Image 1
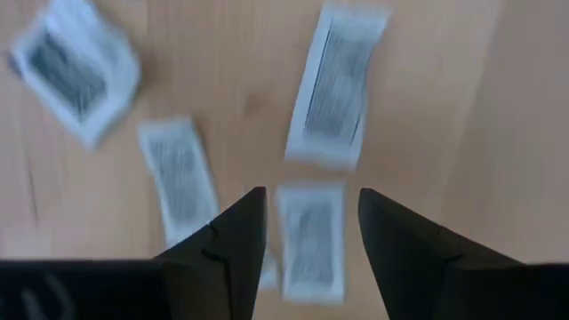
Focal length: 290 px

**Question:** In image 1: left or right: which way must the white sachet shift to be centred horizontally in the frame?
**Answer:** Right

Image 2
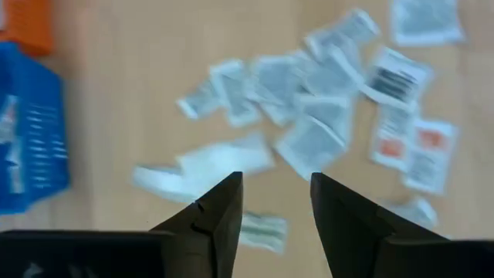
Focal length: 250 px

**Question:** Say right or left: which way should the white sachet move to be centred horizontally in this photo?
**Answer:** Left

